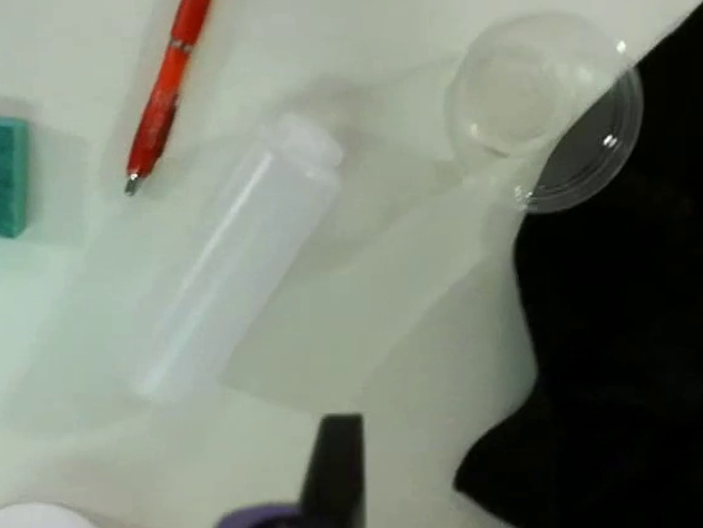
Can u tell how long the white bottle is
Roughly is fine. Answer: Looks like 181 mm.
Measure the width of the white bottle from the image. Roughly is fine. Answer: Probably around 47 mm.
How far does the red pen lie from the point of view of this shot? Roughly is fine. Answer: Roughly 468 mm.
